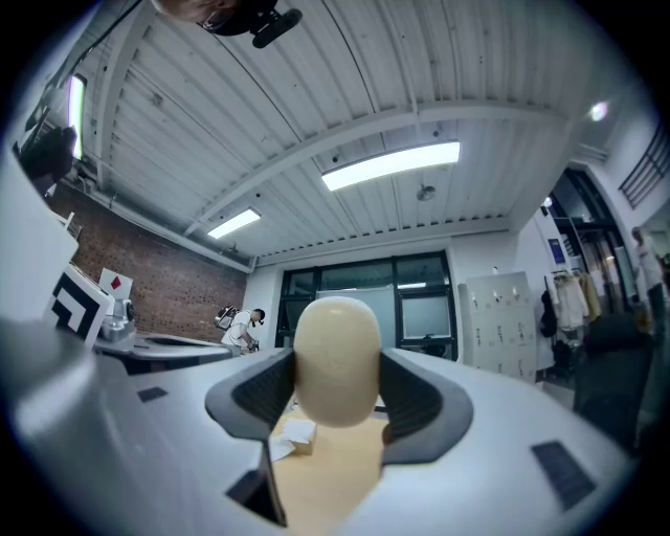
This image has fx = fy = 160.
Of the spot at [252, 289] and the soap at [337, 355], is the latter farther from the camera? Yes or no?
no

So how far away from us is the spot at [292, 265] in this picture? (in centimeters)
about 348.3 centimeters

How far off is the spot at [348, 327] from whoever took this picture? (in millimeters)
about 91 millimeters

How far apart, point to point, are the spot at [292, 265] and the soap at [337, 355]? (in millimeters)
about 3552 millimeters

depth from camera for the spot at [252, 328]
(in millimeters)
about 3211 millimeters

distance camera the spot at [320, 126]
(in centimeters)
about 107.9 centimeters

